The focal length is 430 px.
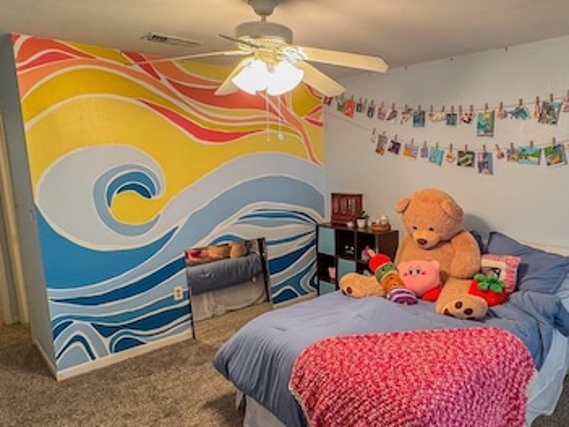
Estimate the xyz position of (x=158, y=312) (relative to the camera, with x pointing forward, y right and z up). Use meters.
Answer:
(3.63, -0.96, -0.79)

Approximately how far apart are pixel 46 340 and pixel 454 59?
3.65m

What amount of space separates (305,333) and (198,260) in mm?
1805

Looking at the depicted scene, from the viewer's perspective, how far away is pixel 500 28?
2372 millimetres

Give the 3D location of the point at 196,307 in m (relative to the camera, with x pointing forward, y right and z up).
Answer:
(3.84, -0.70, -0.81)

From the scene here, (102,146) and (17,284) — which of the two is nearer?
(102,146)

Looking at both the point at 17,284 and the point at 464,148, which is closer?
the point at 464,148

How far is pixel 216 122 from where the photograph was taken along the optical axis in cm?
380

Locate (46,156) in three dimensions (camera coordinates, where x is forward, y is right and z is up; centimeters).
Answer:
(308, -148, 36)

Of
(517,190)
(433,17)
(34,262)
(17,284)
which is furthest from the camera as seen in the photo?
(17,284)

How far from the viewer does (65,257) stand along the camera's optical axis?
3.22m

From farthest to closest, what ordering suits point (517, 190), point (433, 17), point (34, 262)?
point (34, 262) → point (517, 190) → point (433, 17)

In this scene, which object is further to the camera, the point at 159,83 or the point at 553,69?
the point at 159,83

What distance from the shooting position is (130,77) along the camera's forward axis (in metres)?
3.37

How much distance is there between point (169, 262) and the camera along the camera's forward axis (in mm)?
3660

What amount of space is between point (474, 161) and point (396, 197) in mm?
827

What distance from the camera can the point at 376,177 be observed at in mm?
3851

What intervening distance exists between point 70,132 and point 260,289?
6.63 ft

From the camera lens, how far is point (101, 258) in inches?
132

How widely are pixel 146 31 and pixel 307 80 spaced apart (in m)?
1.14

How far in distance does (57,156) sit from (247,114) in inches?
59.6

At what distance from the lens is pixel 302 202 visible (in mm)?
4358

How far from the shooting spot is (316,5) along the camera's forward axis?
2133 mm
